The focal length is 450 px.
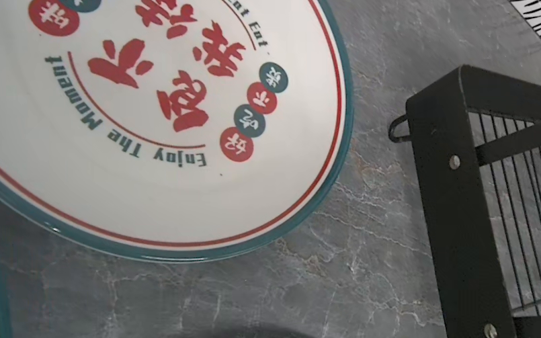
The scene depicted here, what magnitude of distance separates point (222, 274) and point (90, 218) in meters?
0.065

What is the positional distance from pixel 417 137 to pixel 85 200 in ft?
0.668

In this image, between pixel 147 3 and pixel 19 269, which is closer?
pixel 19 269

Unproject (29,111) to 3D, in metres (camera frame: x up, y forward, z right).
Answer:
(0.023, 0.221, -0.095)

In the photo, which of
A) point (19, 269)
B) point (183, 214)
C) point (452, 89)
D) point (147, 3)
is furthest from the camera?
point (452, 89)

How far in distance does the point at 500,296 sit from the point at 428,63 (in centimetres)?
19.6

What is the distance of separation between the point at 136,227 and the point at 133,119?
0.051 metres

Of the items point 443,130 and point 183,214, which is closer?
point 183,214

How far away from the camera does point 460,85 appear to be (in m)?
0.276

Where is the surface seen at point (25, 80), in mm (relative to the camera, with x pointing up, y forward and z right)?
(36, 224, -98)

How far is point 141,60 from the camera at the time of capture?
250 millimetres

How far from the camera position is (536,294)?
35.1cm

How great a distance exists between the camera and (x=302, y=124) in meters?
0.275

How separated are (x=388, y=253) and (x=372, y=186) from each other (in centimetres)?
4.4

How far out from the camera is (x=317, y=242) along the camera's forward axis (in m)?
0.271

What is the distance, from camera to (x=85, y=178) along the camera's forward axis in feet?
0.727

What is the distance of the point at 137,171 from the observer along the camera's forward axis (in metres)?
0.233

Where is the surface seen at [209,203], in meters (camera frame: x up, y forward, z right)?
(-0.016, 0.239, -0.026)

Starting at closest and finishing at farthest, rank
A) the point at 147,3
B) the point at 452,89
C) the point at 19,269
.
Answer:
the point at 19,269
the point at 147,3
the point at 452,89

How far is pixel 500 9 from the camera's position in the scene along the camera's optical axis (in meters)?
0.449

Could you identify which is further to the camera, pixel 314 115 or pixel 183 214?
pixel 314 115

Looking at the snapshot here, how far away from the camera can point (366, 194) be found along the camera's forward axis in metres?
0.296

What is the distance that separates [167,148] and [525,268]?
1.000 feet
